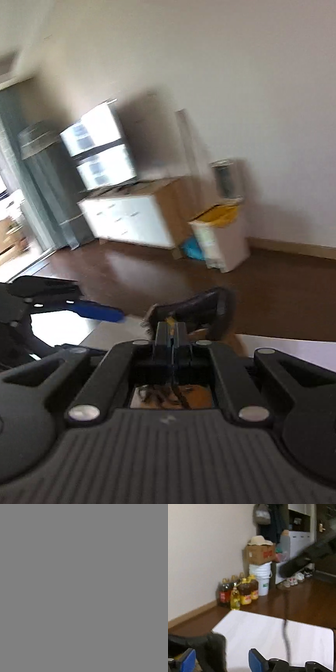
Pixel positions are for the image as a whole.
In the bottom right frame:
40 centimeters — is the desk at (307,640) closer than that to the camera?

nope

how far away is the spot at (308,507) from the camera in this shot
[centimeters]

about 312 centimeters

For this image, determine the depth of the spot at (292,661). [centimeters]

about 44 centimeters

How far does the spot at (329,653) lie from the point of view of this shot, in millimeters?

about 471 millimeters

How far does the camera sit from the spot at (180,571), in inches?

about 65 inches

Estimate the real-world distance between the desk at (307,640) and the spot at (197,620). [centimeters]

about 152 centimeters

